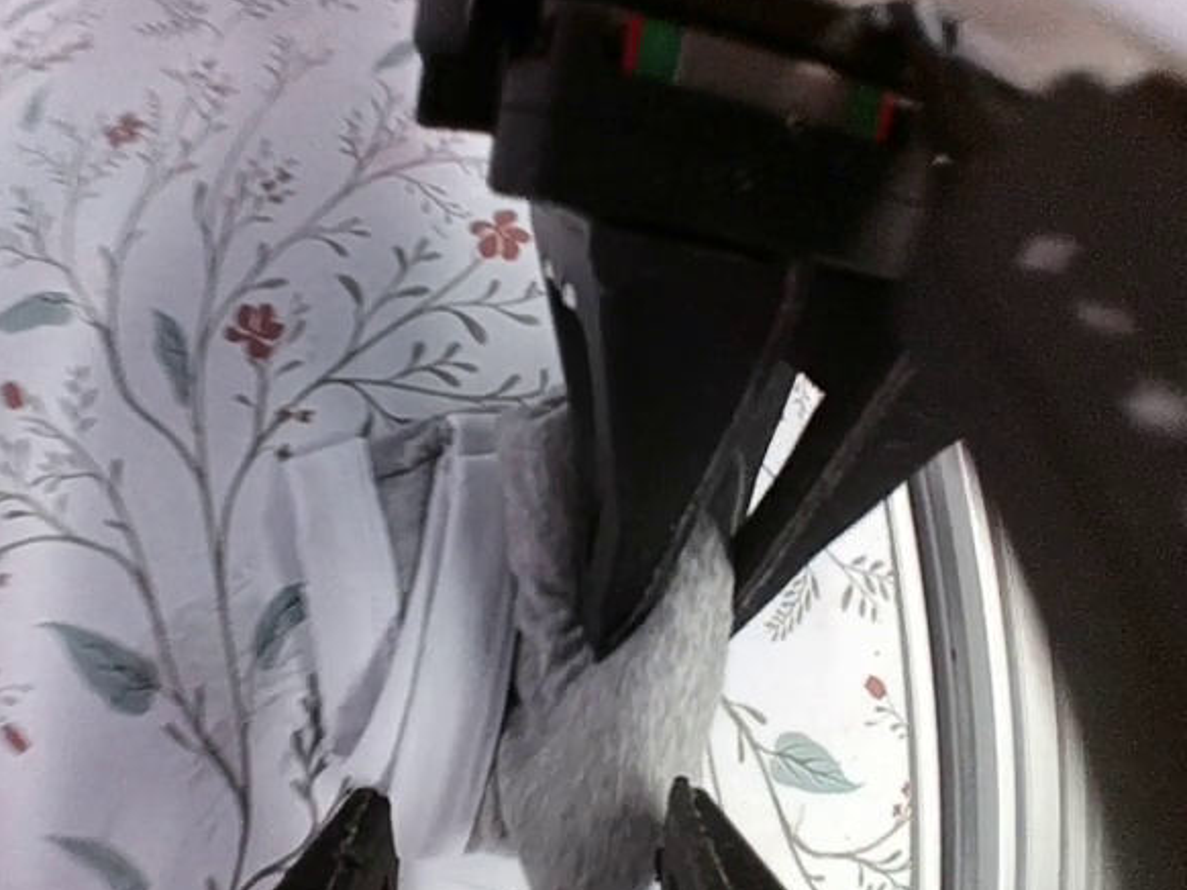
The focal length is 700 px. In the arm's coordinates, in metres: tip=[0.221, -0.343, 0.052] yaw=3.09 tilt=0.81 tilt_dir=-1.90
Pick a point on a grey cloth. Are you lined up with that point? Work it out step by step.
Grey cloth: at (600, 733)
Spot straight below the gripper: (492, 796)
Gap right in the picture ≈ 0.012 m
Gap up in the picture ≈ 0.013 m
Picture right, in the arm's axes = (cos(yaw), sin(yaw)) = (cos(3.09), sin(3.09)) = (-0.999, 0.052)
Picture up, in the arm's axes = (-sin(yaw), cos(yaw)) = (-0.052, -0.999)
Move = gap right × picture right + gap up × picture up = 0.012 × (-0.999, 0.052) + 0.013 × (-0.052, -0.999) = (-0.013, -0.012) m
Target = tip + move = (0.221, -0.343) + (-0.013, -0.012) = (0.208, -0.355) m
Length of the move = √((-0.013)² + (-0.012)²) = 0.018 m
Lined up (within 0.02 m)? 0.018 < 0.02, so yes
